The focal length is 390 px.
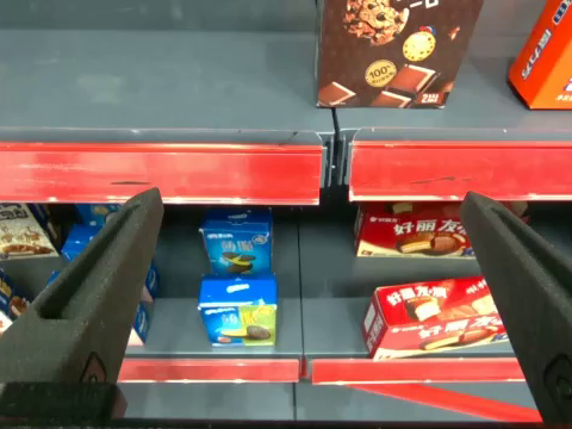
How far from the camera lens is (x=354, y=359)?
1.784 feet

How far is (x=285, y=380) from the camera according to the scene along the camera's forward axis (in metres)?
0.549

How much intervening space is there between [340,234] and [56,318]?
0.606 metres

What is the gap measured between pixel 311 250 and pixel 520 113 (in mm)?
429

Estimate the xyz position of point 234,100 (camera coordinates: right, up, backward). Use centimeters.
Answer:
(-3.5, 7.6, -26.2)

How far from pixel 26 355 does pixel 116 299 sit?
2.2cm

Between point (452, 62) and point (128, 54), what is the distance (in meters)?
0.235

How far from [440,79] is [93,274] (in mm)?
230

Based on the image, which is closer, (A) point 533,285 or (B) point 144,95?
(A) point 533,285

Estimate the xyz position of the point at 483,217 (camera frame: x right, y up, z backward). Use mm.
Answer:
(56, -1, -111)

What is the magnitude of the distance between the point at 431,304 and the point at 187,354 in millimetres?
329

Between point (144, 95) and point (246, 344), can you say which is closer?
point (144, 95)

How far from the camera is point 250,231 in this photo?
523 millimetres

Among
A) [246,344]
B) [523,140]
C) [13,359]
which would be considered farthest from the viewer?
[246,344]

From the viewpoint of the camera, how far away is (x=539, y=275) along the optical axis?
88 millimetres

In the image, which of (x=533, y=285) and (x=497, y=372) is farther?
(x=497, y=372)

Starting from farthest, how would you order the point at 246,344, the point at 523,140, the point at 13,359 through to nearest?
the point at 246,344 → the point at 523,140 → the point at 13,359

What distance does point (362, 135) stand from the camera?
0.244 meters

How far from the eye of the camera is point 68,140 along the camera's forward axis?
242 mm

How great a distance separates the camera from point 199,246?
0.632m

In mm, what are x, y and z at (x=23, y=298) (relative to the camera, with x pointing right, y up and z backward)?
(-353, -113, -521)

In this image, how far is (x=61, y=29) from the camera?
33.1cm

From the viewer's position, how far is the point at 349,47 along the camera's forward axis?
8.87 inches
